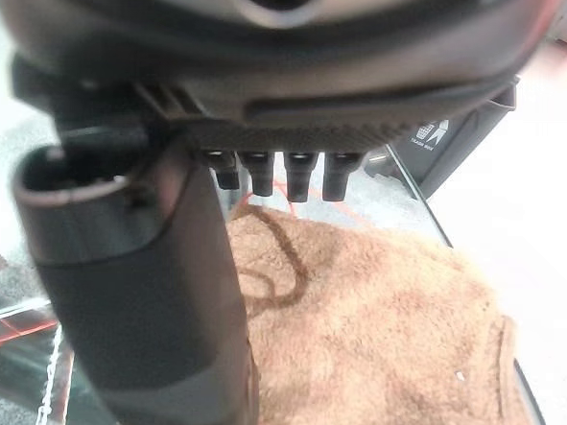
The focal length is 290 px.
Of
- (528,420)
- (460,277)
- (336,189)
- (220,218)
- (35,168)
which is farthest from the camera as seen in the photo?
(460,277)

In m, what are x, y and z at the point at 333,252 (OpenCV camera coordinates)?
(0.038, 0.030, 0.218)

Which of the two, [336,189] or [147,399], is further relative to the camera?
[336,189]

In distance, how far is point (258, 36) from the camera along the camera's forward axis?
0.158 feet

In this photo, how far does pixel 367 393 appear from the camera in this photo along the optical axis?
164mm

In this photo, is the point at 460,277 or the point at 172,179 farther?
the point at 460,277

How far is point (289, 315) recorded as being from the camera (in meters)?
0.19

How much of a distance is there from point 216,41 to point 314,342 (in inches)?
6.76

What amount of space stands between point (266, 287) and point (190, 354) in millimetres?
135

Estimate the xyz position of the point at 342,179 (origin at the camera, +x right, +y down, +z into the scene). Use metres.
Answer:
(0.024, -0.013, 0.120)

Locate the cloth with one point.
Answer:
[383,337]

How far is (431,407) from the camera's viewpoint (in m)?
0.16

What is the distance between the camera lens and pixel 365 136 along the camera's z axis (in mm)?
69

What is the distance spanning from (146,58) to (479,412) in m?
0.23

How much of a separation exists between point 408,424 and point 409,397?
0.045ft

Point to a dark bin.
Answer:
(456,141)

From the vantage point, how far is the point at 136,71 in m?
0.05

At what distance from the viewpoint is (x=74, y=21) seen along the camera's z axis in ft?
0.15

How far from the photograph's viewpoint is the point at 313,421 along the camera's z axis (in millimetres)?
150
